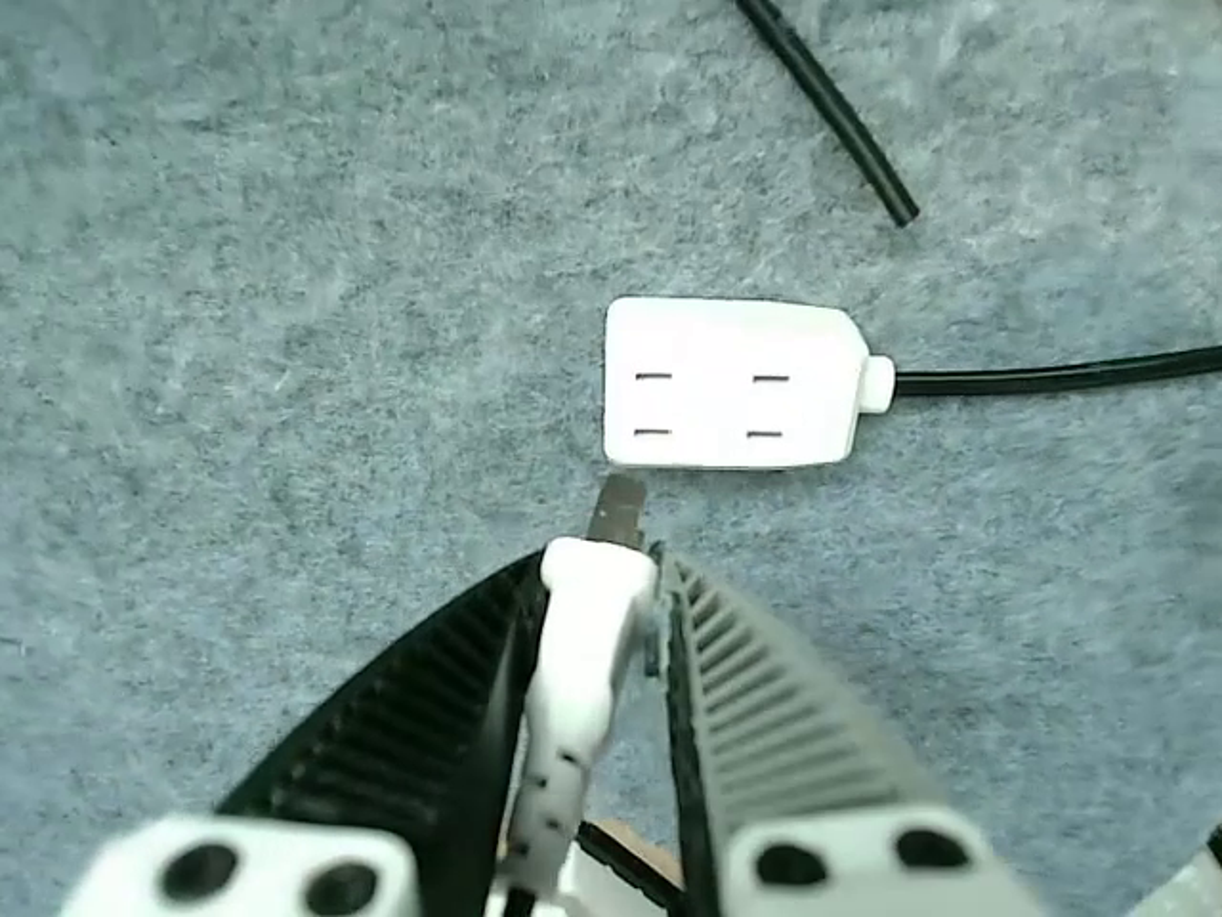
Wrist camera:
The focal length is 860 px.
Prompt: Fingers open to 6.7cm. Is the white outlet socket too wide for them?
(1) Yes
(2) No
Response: (2)

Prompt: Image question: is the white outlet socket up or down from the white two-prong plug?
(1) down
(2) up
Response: (2)

